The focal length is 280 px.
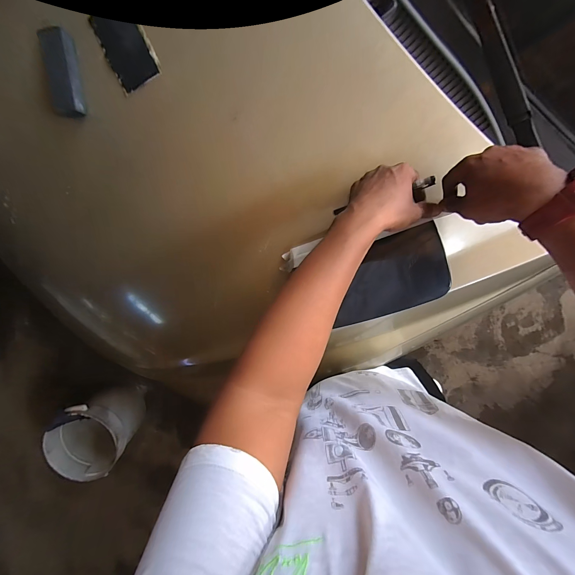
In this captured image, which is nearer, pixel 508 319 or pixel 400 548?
pixel 400 548

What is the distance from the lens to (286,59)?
42.0 centimetres

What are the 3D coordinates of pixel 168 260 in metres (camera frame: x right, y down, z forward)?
(-0.466, -0.107, 1.078)

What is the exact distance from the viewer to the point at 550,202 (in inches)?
10.46

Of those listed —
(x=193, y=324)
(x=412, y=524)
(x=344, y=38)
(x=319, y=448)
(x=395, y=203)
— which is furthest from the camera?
(x=193, y=324)

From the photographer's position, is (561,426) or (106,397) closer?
(106,397)

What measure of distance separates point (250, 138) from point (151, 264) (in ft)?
2.462

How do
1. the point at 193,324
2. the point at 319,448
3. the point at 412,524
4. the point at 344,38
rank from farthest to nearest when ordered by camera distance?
the point at 193,324, the point at 344,38, the point at 319,448, the point at 412,524

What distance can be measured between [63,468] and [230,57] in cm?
158.7

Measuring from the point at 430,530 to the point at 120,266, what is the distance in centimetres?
104.0

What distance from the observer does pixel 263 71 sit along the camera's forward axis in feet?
1.400

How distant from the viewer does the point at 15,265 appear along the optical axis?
2.209ft

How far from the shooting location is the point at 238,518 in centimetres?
18.6

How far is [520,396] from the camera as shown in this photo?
1416 mm

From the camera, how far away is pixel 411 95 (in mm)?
392

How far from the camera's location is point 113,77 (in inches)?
17.09

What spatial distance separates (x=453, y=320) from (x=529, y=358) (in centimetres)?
131.1

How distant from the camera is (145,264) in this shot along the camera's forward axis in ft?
3.326

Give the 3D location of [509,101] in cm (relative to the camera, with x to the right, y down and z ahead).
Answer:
(32.6, -27.2, 40.4)

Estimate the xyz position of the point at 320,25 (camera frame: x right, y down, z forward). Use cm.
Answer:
(4.9, -38.4, 40.4)

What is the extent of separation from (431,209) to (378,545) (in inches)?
15.04

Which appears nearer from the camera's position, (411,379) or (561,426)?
(411,379)
